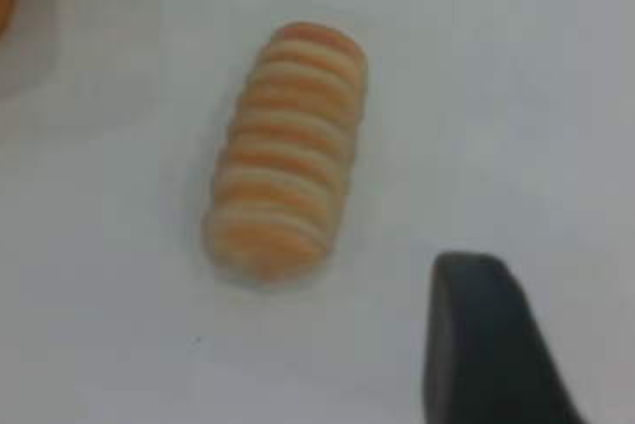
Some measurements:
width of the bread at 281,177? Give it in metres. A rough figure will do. roughly 0.06 metres
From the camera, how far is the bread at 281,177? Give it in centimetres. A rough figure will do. Its depth is about 49 centimetres.
